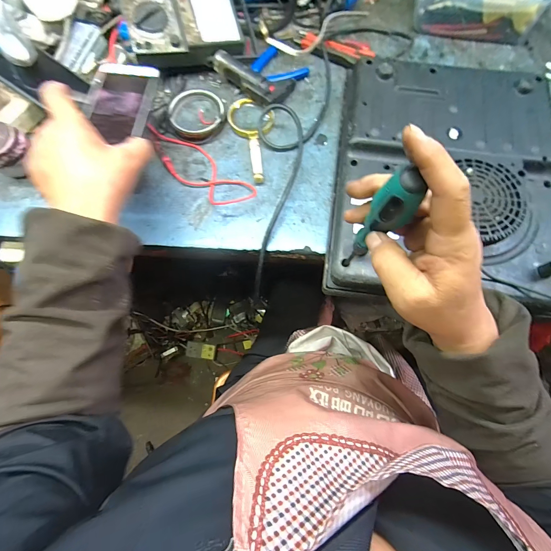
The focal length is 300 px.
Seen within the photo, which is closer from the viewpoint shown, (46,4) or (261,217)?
(261,217)

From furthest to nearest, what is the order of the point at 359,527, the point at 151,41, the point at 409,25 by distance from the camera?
the point at 409,25 → the point at 151,41 → the point at 359,527

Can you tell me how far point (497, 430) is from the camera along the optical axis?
0.811 ft

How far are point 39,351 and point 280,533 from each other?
0.258m

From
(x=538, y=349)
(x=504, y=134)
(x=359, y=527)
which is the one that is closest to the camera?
(x=359, y=527)

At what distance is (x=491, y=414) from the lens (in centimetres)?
24.7

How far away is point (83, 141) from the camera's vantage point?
0.309m

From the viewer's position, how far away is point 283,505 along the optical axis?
180 mm

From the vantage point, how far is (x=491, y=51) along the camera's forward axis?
20.63 inches

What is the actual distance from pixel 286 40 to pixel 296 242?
383mm

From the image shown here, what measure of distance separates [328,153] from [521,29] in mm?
399

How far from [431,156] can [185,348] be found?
3.708 feet

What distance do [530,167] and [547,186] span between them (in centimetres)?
3.4

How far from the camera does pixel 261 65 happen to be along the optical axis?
0.520 metres

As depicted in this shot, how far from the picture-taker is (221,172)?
45.9cm

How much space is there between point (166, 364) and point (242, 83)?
97.0cm

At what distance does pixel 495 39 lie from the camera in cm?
52.4

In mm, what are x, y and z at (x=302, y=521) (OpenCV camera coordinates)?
(17, 151, 172)

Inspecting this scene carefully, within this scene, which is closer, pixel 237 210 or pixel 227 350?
pixel 237 210

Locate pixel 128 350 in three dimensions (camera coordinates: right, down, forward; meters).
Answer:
(-0.514, 0.267, 1.059)

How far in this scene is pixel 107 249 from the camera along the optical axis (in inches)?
11.80

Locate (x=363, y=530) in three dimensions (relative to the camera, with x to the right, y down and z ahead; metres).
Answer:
(0.053, 0.153, 0.165)
